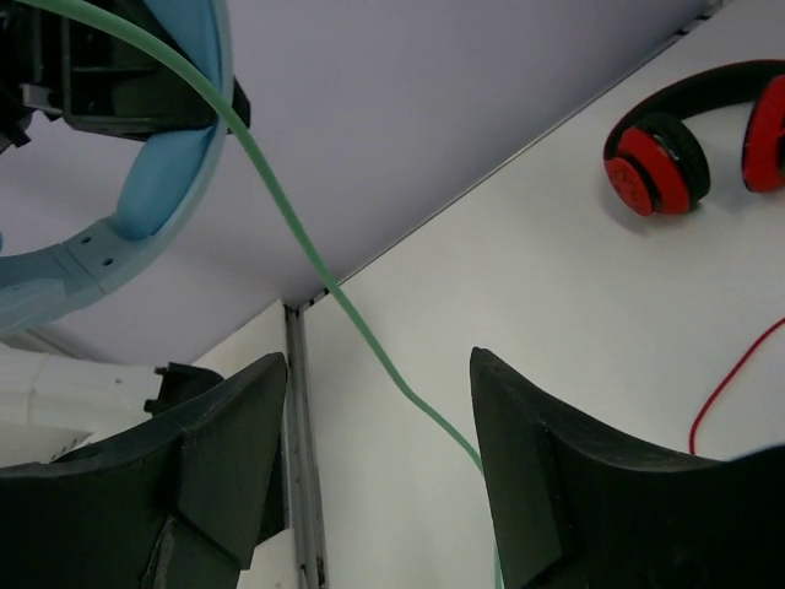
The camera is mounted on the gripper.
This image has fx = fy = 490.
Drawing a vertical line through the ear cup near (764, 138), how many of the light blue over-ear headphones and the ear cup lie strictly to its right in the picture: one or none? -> None.
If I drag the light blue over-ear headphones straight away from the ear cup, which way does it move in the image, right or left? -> Left.
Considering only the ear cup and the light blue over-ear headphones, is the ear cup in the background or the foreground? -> The background.
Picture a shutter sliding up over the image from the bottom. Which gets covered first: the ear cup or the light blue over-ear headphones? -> The light blue over-ear headphones.
